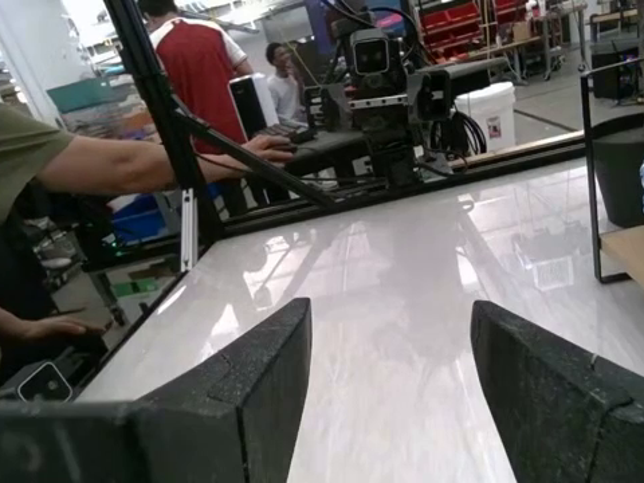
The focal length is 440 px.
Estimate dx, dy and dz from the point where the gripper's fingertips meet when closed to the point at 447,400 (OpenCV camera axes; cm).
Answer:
(7.5, 9.8, 20.3)

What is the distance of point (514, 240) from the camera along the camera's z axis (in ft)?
1.69

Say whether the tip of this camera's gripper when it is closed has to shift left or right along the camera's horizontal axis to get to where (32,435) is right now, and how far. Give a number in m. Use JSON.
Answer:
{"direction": "left", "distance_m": 0.041}

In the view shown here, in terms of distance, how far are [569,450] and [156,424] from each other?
6.1cm

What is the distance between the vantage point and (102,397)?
0.45 meters

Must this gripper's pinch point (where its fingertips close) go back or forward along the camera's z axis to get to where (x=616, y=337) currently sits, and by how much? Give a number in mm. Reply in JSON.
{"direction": "forward", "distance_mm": 212}

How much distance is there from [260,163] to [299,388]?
2.375 feet

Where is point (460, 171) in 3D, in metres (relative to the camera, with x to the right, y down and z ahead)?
(0.255, -0.129, 0.774)

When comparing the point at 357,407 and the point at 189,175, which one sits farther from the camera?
the point at 189,175

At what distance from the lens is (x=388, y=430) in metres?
0.30

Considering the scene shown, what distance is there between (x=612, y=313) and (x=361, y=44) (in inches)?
17.10

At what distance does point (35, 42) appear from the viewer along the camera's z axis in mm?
2743

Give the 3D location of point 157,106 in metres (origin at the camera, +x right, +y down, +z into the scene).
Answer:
(-0.272, -0.224, 0.734)

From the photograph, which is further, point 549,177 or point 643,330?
point 549,177

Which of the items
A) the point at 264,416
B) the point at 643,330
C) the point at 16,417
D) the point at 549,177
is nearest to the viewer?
the point at 16,417

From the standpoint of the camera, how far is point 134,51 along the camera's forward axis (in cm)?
70.5

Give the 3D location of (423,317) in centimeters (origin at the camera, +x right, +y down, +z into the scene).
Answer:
(10.0, 7.5, 41.9)

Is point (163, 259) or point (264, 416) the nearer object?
point (264, 416)

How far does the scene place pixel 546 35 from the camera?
3705 mm

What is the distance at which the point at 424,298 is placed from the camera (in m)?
0.45

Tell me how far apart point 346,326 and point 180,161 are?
0.47m

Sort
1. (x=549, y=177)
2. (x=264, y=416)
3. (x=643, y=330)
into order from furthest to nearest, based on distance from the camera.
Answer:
1. (x=549, y=177)
2. (x=643, y=330)
3. (x=264, y=416)

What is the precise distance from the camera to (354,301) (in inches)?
19.06

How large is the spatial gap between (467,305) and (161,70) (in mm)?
624

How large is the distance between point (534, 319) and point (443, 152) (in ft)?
1.58

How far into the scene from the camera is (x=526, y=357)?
0.08 meters

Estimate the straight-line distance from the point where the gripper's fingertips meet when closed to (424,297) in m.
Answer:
0.36
